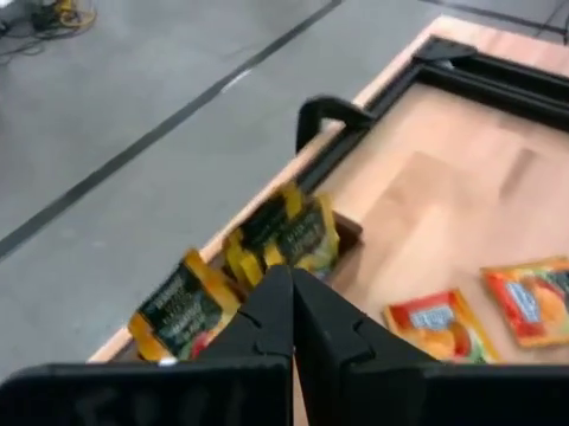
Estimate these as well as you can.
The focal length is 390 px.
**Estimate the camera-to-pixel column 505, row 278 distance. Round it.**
0.3 meters from the camera.

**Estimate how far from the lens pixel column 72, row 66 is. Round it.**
About 2.1 meters.

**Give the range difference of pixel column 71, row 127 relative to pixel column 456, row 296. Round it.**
Pixel column 71, row 127 is 1.4 meters farther back.

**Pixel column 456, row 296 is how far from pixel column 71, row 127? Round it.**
Around 1.9 meters.

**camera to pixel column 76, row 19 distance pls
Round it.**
About 2.4 meters.

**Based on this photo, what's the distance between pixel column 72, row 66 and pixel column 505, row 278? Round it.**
They're about 2.4 meters apart.

